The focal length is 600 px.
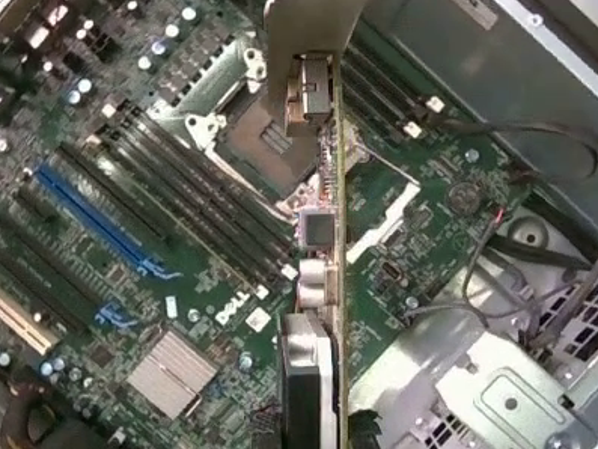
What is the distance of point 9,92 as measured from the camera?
36.4 cm

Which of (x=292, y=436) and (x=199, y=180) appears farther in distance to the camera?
(x=199, y=180)

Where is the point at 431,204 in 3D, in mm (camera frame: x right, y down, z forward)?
(84, -13, 382)

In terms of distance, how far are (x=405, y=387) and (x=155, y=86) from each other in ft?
0.84

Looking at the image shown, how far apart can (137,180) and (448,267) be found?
0.20 metres

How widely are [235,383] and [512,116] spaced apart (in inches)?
9.13

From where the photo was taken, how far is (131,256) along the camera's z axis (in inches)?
14.57

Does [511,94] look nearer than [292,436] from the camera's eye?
No

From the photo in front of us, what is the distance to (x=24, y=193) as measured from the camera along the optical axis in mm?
369

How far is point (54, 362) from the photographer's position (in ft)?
1.22

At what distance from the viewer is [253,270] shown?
0.38 metres

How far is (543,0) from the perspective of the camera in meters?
0.23

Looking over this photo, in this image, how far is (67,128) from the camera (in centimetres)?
37.7

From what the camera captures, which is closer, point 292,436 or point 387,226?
point 292,436

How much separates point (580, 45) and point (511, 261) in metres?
0.19

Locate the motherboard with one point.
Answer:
(101, 232)

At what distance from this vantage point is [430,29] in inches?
12.86

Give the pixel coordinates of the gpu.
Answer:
[314,264]

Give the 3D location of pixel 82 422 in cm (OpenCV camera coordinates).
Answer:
(-13.4, 12.2, 35.5)
